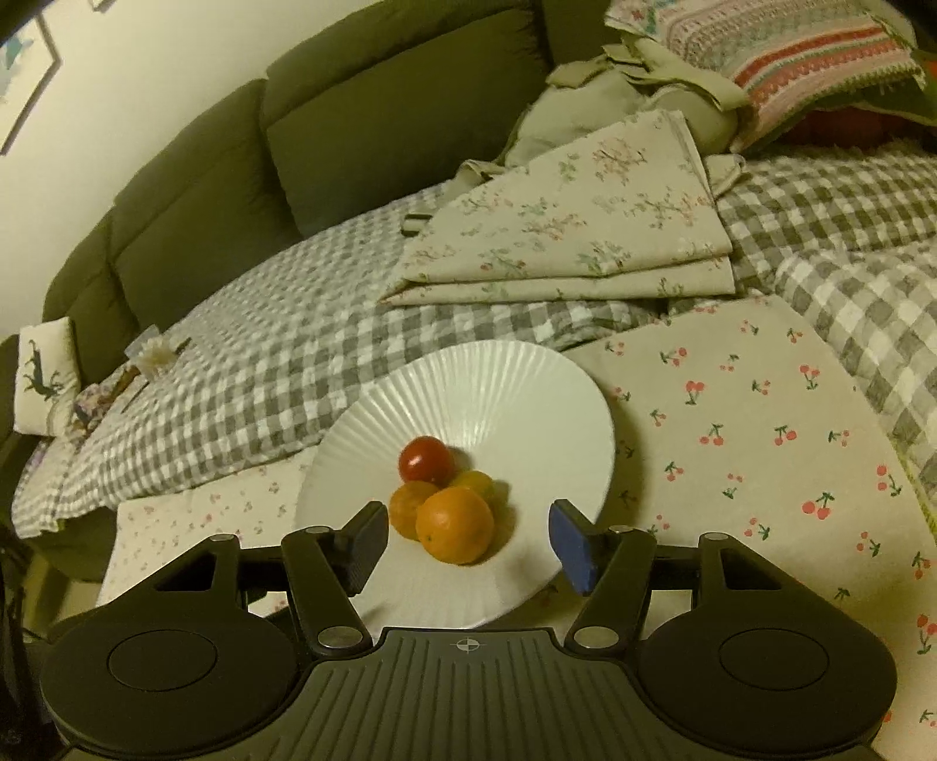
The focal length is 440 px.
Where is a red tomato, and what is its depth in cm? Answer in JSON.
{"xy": [426, 460], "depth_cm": 27.2}
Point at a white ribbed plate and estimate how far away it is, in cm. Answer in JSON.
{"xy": [527, 387], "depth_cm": 28.2}
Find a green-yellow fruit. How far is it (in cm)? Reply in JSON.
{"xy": [476, 482], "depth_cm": 24.8}
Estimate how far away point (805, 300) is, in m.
0.218
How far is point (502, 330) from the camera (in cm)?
32.6
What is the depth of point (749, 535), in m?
0.176
